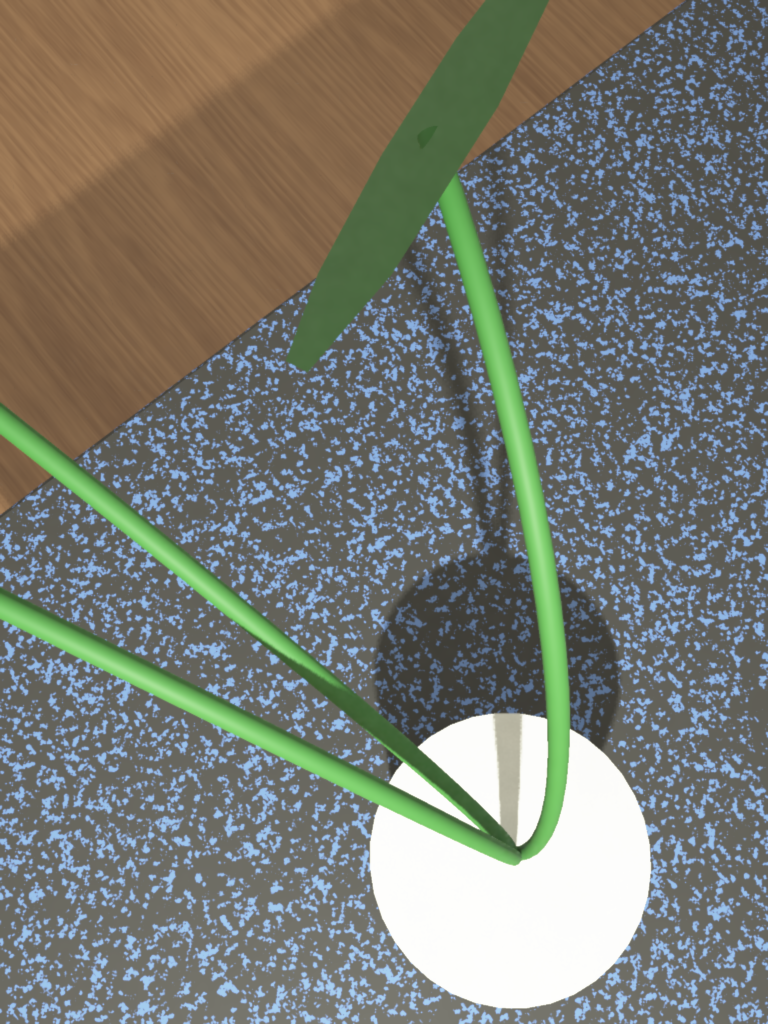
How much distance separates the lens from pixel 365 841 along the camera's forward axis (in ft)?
1.240

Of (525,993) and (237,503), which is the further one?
(237,503)

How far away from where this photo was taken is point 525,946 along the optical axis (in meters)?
0.301

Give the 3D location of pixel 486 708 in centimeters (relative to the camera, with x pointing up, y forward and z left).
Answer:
(-7.3, 39.0, -3.8)

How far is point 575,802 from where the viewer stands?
31.1cm

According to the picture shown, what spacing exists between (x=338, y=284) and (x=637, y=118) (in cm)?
35.4

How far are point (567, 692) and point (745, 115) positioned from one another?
368 millimetres

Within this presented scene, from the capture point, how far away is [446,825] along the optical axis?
19.1 cm

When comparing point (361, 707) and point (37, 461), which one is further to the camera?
point (361, 707)

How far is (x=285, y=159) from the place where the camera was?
1.128 metres

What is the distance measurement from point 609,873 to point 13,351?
920 millimetres

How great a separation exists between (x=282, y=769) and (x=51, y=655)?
0.096 meters

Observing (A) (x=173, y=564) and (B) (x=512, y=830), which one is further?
(B) (x=512, y=830)

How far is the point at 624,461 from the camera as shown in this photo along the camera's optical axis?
0.415 meters

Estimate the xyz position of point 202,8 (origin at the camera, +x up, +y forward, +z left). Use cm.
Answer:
(56.0, 117.3, 20.2)

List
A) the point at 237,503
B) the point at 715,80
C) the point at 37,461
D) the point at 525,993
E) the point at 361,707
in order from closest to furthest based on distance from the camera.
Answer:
the point at 37,461 < the point at 361,707 < the point at 525,993 < the point at 237,503 < the point at 715,80

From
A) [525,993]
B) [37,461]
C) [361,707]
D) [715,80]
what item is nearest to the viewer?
[37,461]

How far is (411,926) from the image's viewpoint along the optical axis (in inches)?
11.89

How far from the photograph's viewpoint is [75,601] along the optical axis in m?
0.398

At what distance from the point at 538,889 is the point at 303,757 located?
16.7 cm

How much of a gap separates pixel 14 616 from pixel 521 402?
0.259 feet

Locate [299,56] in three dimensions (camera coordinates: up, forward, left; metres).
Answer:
(0.501, 1.159, 0.093)

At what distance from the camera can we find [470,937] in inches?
11.87
